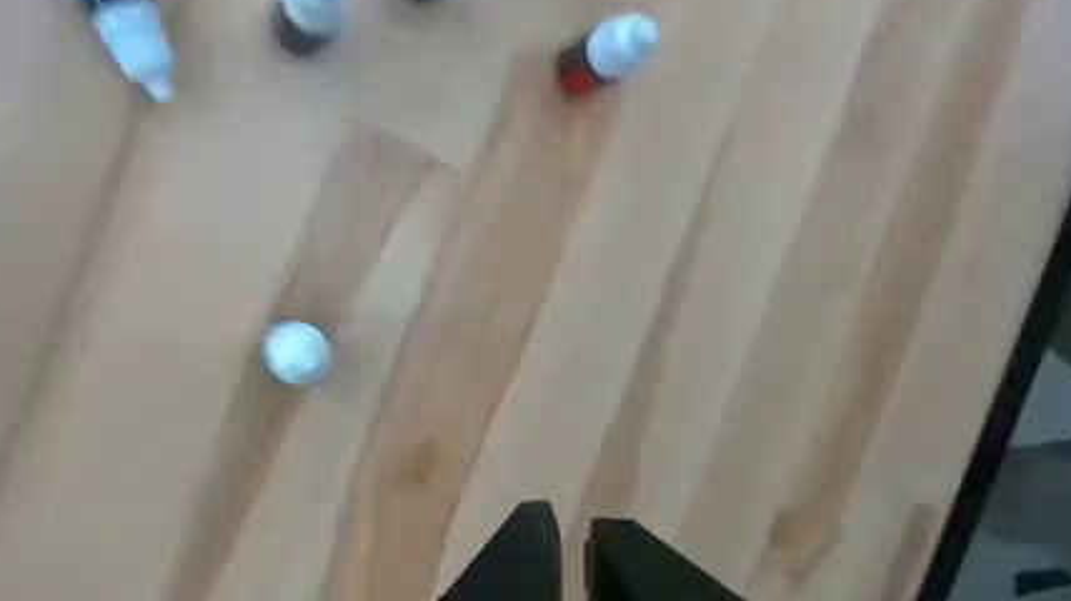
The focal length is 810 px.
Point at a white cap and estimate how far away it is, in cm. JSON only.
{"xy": [626, 38], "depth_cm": 24.6}
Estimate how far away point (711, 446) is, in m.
0.326
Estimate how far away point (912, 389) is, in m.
0.360
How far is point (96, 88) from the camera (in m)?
0.232
